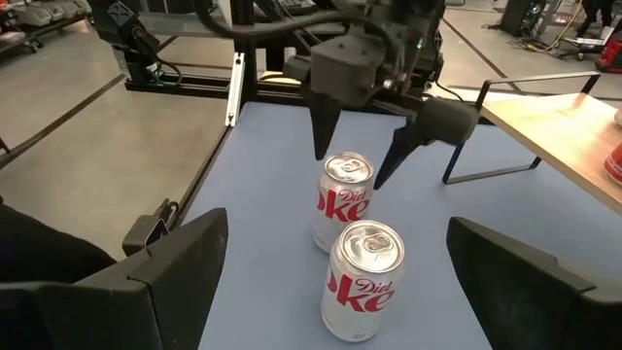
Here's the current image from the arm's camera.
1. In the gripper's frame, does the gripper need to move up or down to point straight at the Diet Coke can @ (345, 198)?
Down.
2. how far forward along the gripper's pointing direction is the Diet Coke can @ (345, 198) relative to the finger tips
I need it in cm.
Roughly 21.2 cm.
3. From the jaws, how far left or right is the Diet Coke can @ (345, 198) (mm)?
22 mm right.
